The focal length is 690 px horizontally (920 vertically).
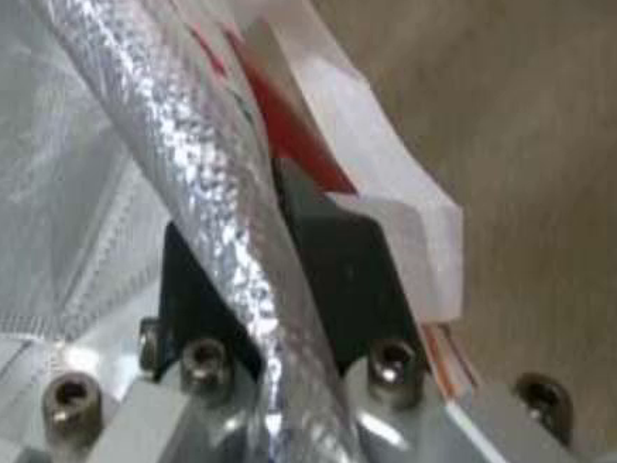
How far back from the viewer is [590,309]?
805 millimetres

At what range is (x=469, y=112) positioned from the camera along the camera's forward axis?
1059 mm

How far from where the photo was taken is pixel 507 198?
37.07 inches

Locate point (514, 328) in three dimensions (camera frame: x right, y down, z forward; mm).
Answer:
(229, 81, 829)

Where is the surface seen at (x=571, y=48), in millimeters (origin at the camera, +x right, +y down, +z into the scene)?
(370, -199, 1036)

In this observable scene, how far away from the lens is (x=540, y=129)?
980mm

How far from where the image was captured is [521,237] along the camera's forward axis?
898 millimetres

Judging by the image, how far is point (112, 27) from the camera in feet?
0.39

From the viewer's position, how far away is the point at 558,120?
38.37 inches

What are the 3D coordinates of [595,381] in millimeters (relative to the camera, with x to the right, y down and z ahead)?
(285, 113, 753)

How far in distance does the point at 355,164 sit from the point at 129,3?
8.3cm

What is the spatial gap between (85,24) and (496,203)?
87.0 centimetres

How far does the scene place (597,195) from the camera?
0.89 meters

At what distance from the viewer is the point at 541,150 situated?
96.0 cm
